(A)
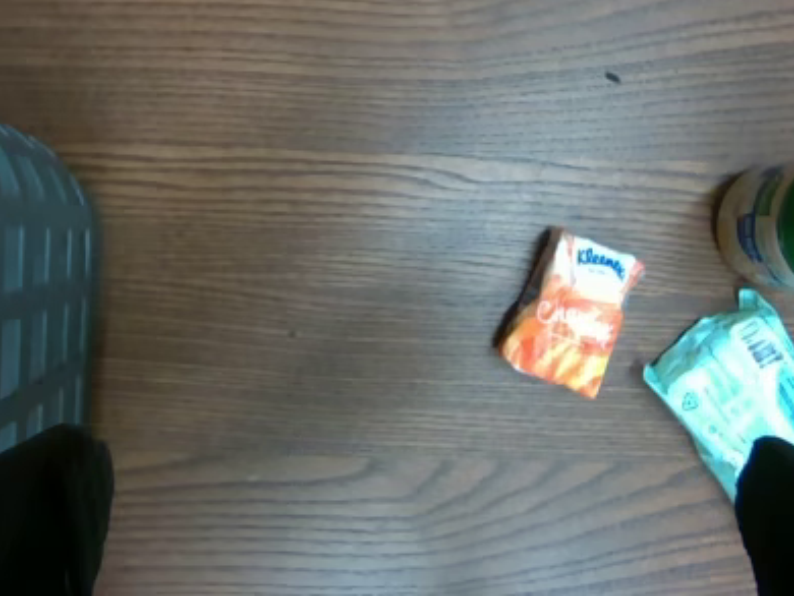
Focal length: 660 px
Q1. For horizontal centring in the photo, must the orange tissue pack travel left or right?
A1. Left

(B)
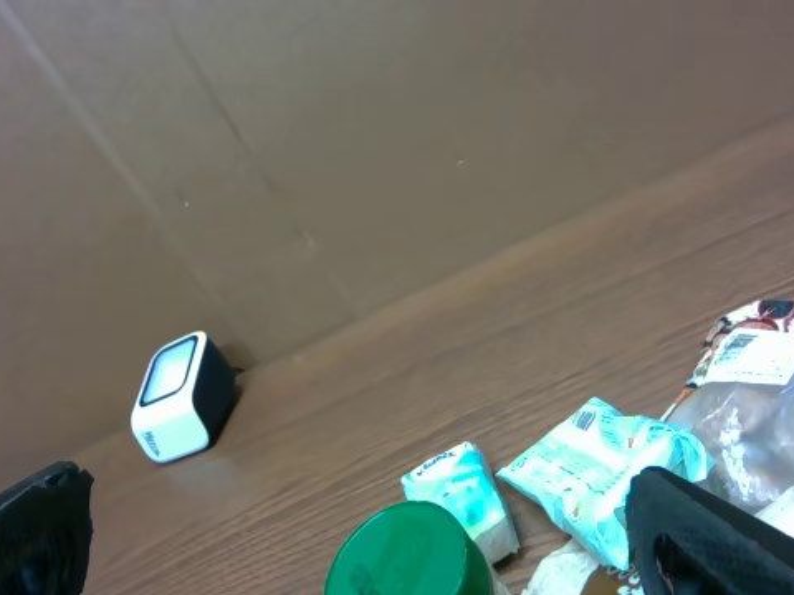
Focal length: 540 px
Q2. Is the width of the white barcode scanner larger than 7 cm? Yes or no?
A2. Yes

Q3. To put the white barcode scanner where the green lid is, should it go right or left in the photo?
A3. Right

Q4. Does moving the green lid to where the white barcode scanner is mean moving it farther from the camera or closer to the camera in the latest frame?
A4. Farther

